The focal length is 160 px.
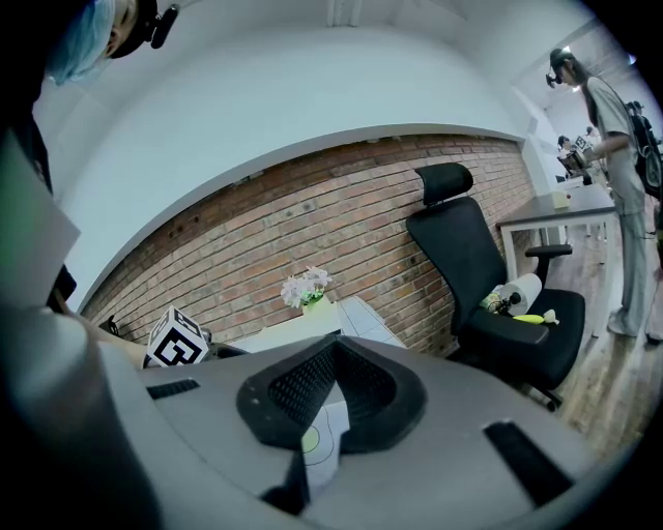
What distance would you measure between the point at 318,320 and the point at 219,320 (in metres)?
0.60

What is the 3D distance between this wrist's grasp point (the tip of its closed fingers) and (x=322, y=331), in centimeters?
24.8

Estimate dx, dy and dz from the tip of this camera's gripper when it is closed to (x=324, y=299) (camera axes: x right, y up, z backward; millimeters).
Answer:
(-25, -92, -479)

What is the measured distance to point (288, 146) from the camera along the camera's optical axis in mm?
535

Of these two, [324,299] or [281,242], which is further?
[281,242]

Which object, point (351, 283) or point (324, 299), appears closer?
point (324, 299)

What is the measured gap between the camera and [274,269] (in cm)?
67.6

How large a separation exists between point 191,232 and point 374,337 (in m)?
0.93

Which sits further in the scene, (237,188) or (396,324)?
(396,324)

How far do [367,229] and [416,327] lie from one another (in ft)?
1.95

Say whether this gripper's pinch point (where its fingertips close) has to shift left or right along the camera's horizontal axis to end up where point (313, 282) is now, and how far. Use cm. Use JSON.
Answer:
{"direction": "left", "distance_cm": 6.5}

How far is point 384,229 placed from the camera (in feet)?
2.37

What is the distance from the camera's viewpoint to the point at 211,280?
2.122 feet

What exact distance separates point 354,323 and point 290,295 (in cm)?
24.4

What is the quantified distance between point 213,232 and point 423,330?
1.20 metres

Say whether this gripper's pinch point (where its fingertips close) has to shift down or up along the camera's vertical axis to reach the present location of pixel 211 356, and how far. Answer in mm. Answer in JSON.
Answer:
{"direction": "down", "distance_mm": 110}

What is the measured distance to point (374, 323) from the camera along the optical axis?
0.41 m

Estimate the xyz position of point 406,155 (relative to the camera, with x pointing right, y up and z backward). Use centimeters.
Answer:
(40.9, 59.2, -72.8)

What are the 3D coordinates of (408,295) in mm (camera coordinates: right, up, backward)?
(385, -172, -743)

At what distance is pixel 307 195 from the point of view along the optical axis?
682 mm

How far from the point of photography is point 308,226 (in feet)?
2.25

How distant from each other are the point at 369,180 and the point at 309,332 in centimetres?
71.2

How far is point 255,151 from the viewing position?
51.5 cm

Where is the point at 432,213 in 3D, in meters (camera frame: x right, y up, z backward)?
(0.469, 0.227, -0.650)

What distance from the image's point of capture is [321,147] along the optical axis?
24.42 inches
